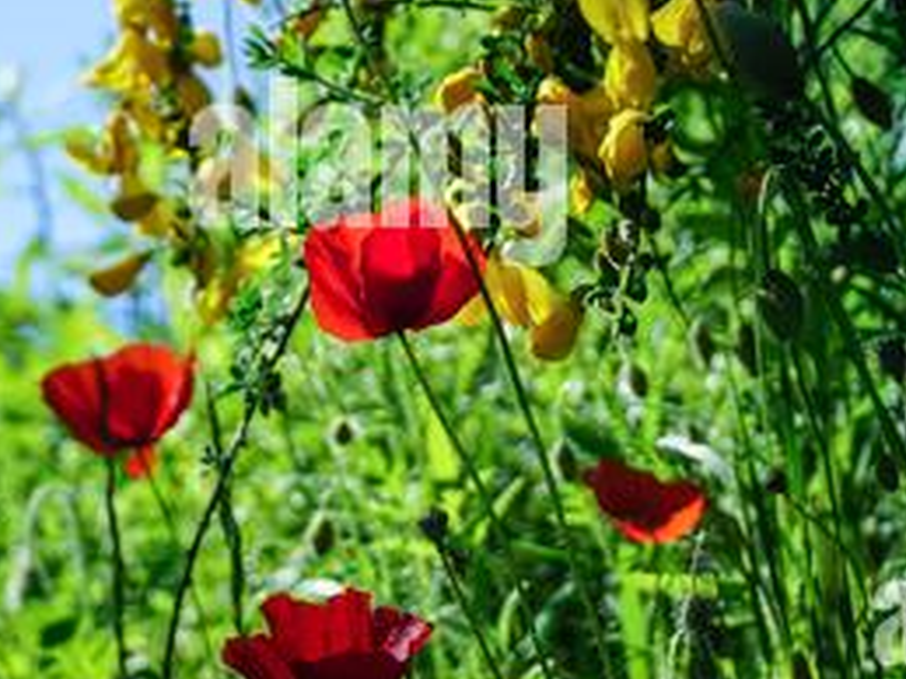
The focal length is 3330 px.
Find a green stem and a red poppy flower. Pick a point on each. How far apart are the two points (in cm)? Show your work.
Green stem: pixel (480, 495), depth ≈ 110.8 cm
Red poppy flower: pixel (327, 652), depth ≈ 99.3 cm
Gap in the image plane ≈ 6.2 cm
Depth gap = 110.8 − 99.3 = 11.5 cm
Distance = √(gap in the image plane² + depth gap²) = √(6.2² + 11.5²) = 13.1 cm
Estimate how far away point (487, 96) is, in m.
1.053
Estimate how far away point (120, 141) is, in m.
1.272
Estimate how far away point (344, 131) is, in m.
1.112
